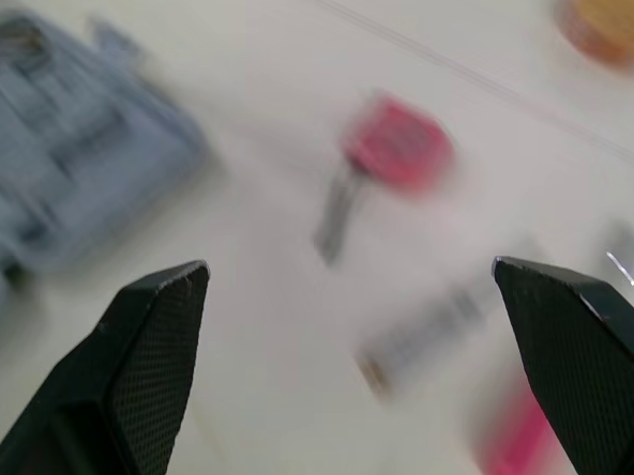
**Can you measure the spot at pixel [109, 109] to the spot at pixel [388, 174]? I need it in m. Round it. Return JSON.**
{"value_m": 0.18}

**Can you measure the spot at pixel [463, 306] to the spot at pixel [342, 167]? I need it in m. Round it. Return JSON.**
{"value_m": 0.11}

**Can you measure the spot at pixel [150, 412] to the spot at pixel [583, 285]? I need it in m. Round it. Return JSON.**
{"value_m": 0.08}

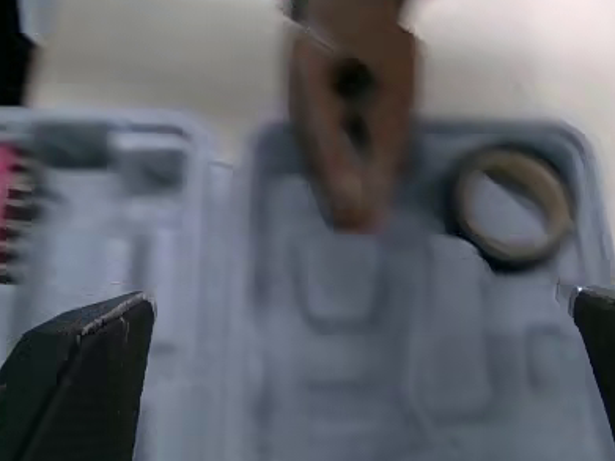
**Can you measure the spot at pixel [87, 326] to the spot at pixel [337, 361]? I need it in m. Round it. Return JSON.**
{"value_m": 0.12}

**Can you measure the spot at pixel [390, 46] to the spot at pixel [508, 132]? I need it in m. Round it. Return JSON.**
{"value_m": 0.11}

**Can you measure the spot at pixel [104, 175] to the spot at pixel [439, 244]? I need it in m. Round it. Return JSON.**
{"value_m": 0.12}

